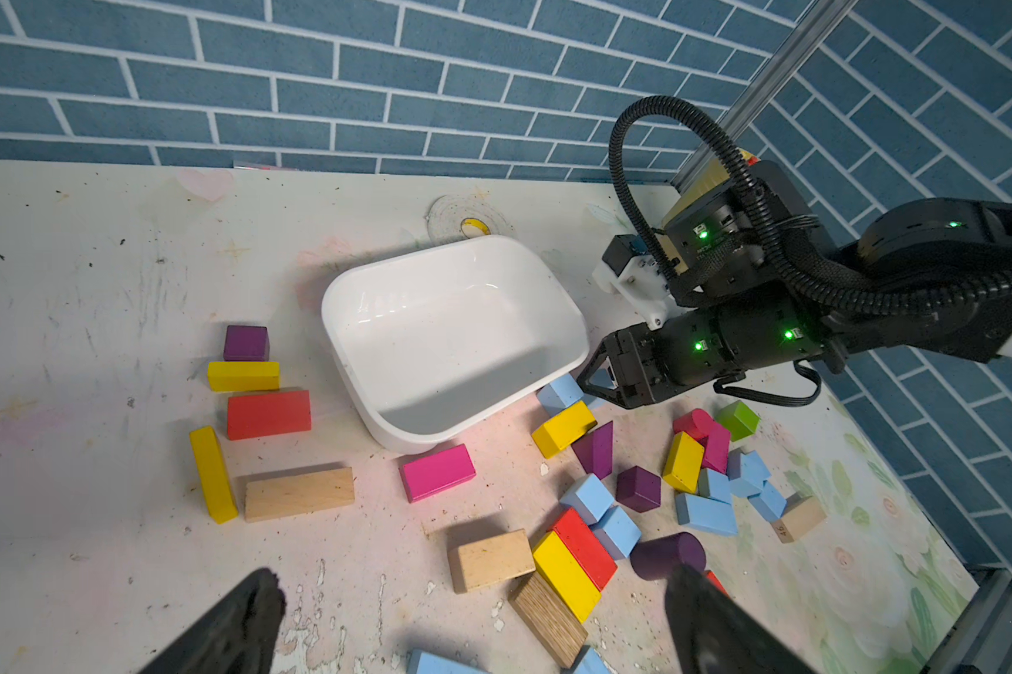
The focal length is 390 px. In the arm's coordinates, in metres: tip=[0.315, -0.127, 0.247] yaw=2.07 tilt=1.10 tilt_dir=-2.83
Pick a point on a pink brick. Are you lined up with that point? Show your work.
Pink brick: pixel (438, 472)
Going straight down, the gripper lands at: (363, 613)
Offset right in the picture ≈ 0.048 m
Offset up in the picture ≈ 0.094 m
Picture right, in the arm's axes = (cos(yaw), sin(yaw)) = (cos(2.07), sin(2.07)) = (-0.479, 0.878)
Picture up, in the arm's axes = (-sin(yaw), cos(yaw)) = (-0.878, -0.479)
Move = offset right · picture right + offset up · picture up = 0.048 · (-0.479, 0.878) + 0.094 · (-0.878, -0.479) = (-0.106, -0.003) m
Goal = tip + move = (0.315, -0.127) + (-0.106, -0.003) = (0.209, -0.130) m
Distance to move = √((-0.106)² + (-0.003)²) = 0.106 m
Lined up (within 0.02 m)? 0.106 ≥ 0.02, so no
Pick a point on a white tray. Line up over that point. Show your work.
White tray: pixel (454, 325)
Going straight down, the gripper lands at: (363, 613)
Offset right in the picture ≈ 0.060 m
Offset up in the picture ≈ 0.246 m
Picture right, in the arm's axes = (cos(yaw), sin(yaw)) = (cos(2.07), sin(2.07)) = (-0.479, 0.878)
Picture up, in the arm's axes = (-sin(yaw), cos(yaw)) = (-0.878, -0.479)
Move = offset right · picture right + offset up · picture up = 0.060 · (-0.479, 0.878) + 0.246 · (-0.878, -0.479) = (-0.245, -0.065) m
Goal = tip + move = (0.315, -0.127) + (-0.245, -0.065) = (0.070, -0.192) m
Distance to move = √((-0.245)² + (-0.065)²) = 0.253 m
Lined up before moving (within 0.02 m)? 0.253 ≥ 0.02, so no
